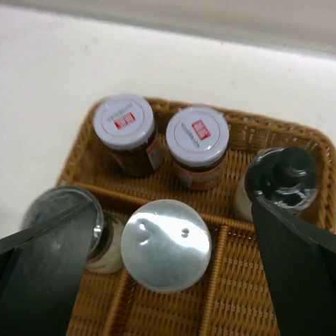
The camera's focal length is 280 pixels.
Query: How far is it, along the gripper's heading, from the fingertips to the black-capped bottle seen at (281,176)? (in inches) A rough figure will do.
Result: Roughly 2in.
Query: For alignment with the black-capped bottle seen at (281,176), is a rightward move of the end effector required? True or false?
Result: true
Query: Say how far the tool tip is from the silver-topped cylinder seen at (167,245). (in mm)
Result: Around 37mm, I'd say.
